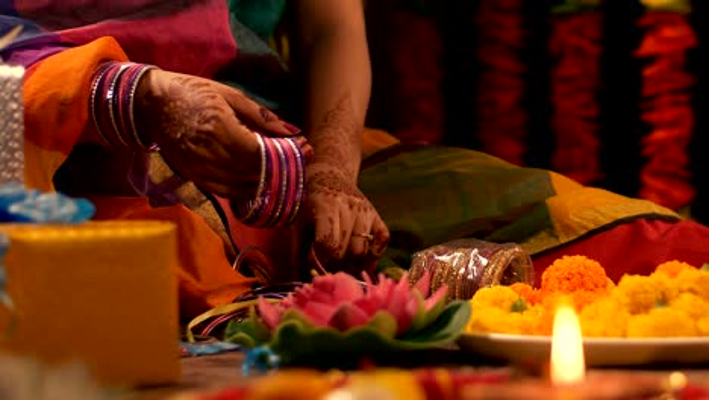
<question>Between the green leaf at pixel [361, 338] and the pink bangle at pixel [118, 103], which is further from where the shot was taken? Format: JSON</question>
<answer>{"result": "pink bangle"}</answer>
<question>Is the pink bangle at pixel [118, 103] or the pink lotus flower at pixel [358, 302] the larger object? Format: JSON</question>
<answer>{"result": "pink lotus flower"}</answer>
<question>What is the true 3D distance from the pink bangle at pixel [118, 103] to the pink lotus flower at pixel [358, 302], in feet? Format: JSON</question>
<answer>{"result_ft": 1.3}</answer>
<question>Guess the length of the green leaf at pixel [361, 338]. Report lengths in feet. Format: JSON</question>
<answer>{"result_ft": 0.5}</answer>
